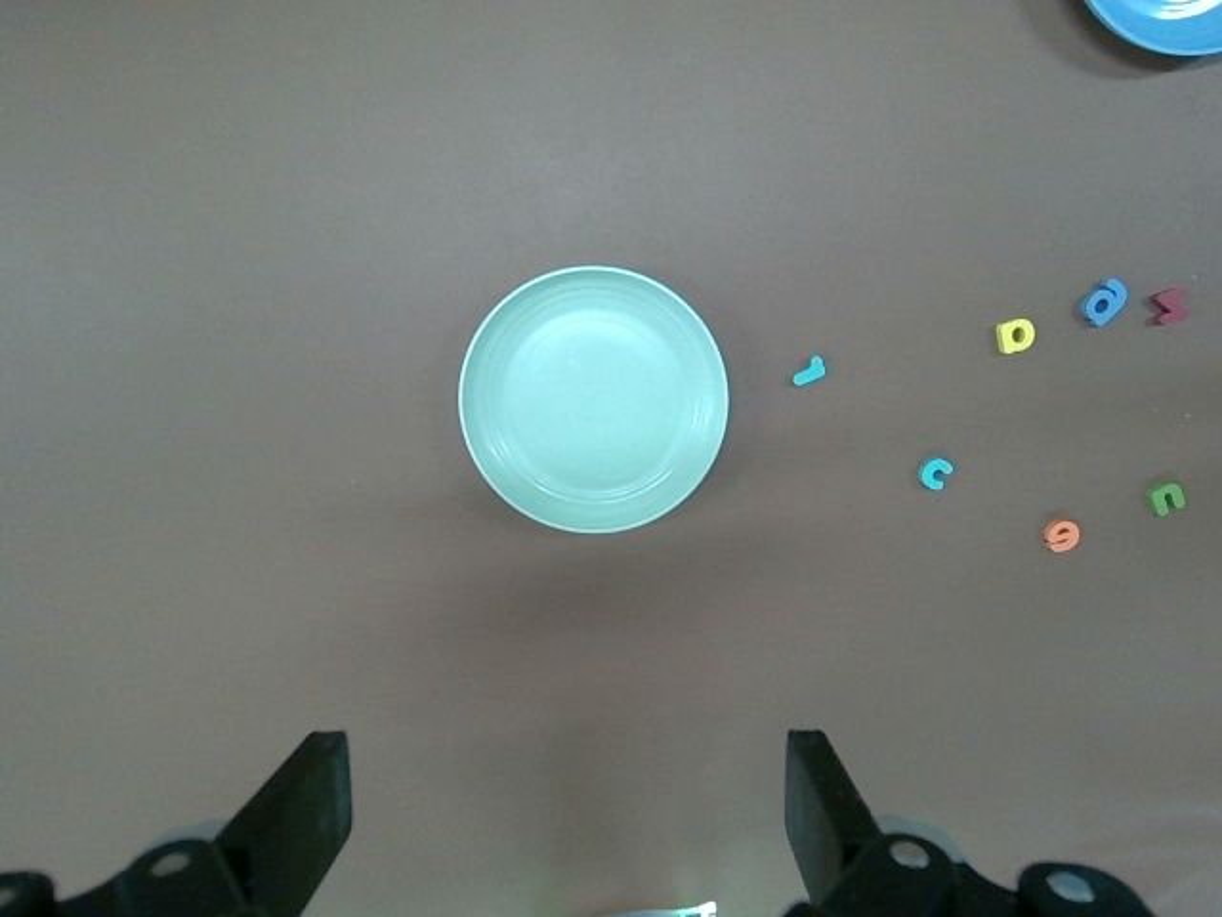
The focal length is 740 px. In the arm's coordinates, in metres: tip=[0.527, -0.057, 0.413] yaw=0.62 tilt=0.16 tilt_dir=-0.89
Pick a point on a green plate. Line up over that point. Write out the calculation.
Green plate: at (592, 386)
Where the gripper would land: (597, 417)
Offset right in the image ≈ -0.003 m
Offset up in the image ≈ 0.023 m
Image right, in the arm's axes = (cos(yaw), sin(yaw)) = (cos(0.62), sin(0.62)) = (0.814, 0.581)
Image up, in the arm's axes = (-sin(yaw), cos(yaw)) = (-0.581, 0.814)
Move = offset right * image right + offset up * image up = -0.003 * (0.814, 0.581) + 0.023 * (-0.581, 0.814) = (-0.016, 0.017) m
New position = tip + move = (0.527, -0.057) + (-0.016, 0.017) = (0.511, -0.040) m
Length of the move = sqrt((-0.016)^2 + 0.017^2) = 0.023 m
Already lined up (within 0.02 m)? 0.023 >= 0.02, so no
